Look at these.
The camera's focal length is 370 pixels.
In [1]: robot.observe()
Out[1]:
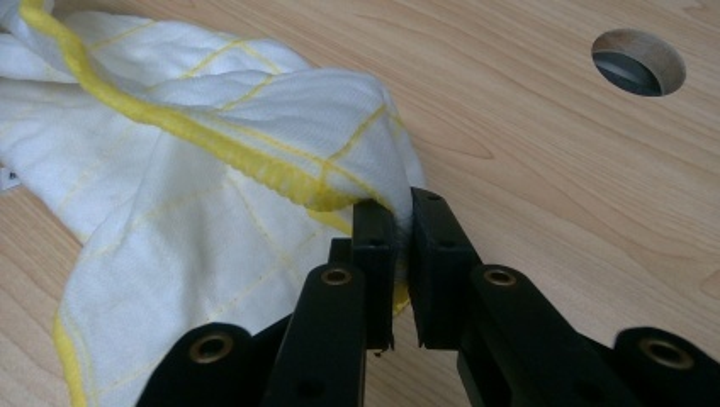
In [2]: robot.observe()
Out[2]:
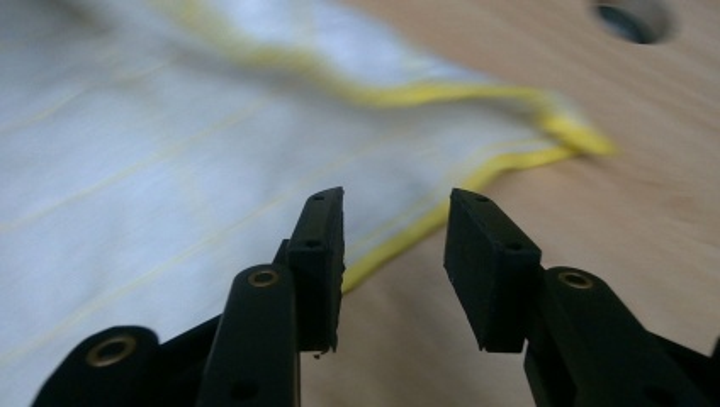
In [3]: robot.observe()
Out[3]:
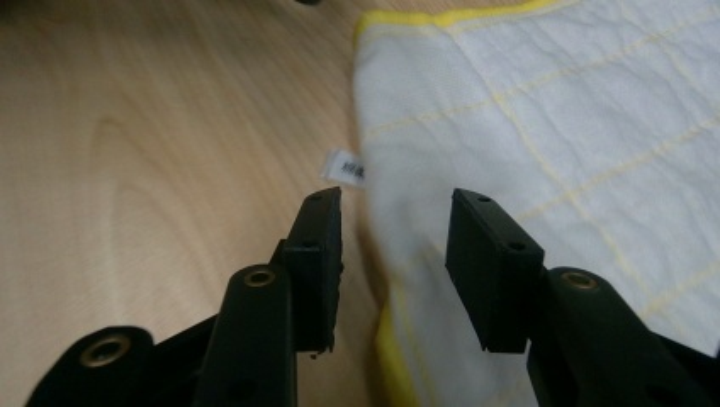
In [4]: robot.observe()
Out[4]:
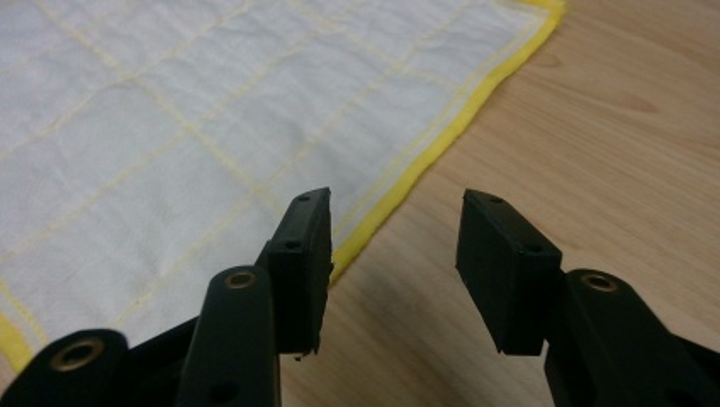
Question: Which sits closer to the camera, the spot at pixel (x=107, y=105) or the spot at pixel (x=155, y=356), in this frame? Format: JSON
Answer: {"estimate": "spot at pixel (x=155, y=356)"}

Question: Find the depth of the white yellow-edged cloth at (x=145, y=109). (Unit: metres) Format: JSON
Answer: {"estimate_m": 0.169}

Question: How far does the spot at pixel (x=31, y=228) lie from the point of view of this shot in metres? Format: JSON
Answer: {"estimate_m": 0.140}

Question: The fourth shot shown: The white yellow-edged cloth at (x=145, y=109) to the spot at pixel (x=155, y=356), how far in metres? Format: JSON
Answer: {"estimate_m": 0.141}

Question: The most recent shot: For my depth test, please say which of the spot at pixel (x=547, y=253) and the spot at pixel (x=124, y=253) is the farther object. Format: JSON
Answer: {"estimate": "spot at pixel (x=124, y=253)"}

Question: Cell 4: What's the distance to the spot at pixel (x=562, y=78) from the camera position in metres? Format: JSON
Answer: {"estimate_m": 0.187}

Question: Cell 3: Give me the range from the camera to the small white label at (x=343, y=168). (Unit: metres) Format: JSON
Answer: {"estimate_m": 0.133}

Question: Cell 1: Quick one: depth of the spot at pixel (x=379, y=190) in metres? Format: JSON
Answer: {"estimate_m": 0.108}

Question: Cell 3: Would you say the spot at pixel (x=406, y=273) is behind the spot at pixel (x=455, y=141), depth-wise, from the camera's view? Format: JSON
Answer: {"estimate": false}

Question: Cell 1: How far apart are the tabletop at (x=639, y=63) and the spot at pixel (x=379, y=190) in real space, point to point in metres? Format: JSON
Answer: {"estimate_m": 0.208}

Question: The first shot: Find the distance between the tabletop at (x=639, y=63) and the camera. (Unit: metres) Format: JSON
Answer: {"estimate_m": 0.215}

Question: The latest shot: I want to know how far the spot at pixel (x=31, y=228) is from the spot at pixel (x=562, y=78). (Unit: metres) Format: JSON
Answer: {"estimate_m": 0.246}

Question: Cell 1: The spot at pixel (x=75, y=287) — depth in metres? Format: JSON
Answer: {"estimate_m": 0.126}

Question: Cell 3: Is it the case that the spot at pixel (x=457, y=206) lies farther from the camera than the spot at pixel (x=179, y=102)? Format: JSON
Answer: {"estimate": false}

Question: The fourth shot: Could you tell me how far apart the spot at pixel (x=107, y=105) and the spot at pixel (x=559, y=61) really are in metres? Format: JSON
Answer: {"estimate_m": 0.226}

